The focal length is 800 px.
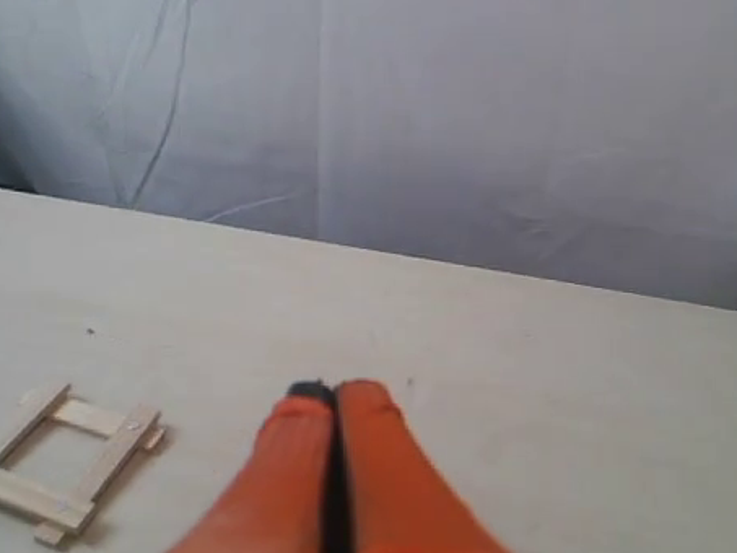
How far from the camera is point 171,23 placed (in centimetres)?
84.7

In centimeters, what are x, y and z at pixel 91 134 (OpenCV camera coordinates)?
(-33.5, -17.2, 95.5)

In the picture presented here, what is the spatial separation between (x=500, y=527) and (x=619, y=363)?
204 millimetres

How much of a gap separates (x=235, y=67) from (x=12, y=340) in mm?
379

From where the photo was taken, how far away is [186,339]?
650 mm

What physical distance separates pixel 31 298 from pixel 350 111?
0.366m

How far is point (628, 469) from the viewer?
1.830 ft

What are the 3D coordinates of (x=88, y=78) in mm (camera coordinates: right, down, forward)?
(-326, -230, 915)

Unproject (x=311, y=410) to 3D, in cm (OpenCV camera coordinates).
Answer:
(-0.7, 1.7, 10.5)

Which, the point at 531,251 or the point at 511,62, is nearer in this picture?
the point at 511,62

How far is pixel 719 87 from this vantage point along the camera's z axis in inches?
28.53

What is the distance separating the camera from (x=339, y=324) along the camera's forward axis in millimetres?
678

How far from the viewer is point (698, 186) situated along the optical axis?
2.547 feet

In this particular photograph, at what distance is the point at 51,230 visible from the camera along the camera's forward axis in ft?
2.571

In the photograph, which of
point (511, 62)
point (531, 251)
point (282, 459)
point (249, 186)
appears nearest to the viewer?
point (282, 459)

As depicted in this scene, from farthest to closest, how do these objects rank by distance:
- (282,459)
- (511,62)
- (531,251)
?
(531,251) > (511,62) > (282,459)

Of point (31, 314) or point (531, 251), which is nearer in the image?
point (31, 314)

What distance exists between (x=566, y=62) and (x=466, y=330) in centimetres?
27.7

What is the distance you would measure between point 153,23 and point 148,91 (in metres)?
0.081

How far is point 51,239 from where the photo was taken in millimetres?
769

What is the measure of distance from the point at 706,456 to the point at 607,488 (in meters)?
0.084

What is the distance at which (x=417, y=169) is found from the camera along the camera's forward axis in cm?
85.2

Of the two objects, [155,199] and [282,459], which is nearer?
[282,459]
